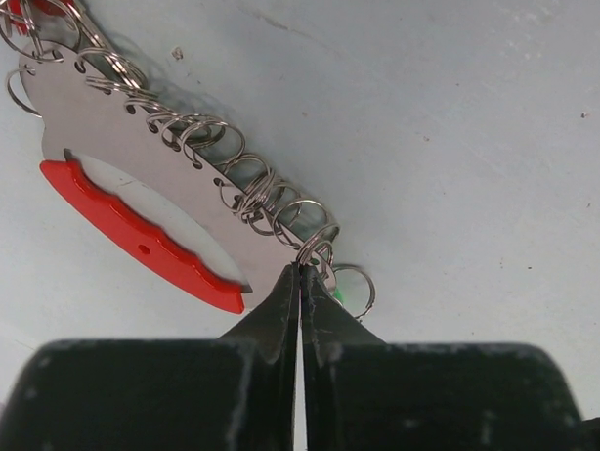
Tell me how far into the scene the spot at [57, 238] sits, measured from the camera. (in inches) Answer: It's roughly 8.4in from the lens.
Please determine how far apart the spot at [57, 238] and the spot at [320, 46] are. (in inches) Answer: Just about 7.2in.
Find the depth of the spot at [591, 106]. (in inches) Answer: 4.1in, roughly.
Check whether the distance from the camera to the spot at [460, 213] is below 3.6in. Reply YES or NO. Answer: NO
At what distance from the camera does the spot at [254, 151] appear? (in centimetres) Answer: Somewhere near 14.3cm.
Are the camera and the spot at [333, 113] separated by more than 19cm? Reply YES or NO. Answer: NO
